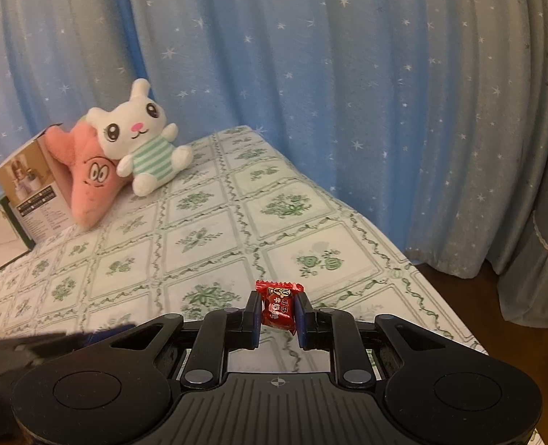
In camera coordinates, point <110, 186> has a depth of 16 inches.
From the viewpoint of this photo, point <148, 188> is 15 inches away.
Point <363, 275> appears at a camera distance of 8 inches.
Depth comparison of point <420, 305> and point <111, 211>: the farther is point <111, 211>.
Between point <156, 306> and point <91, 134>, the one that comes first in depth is point <156, 306>.
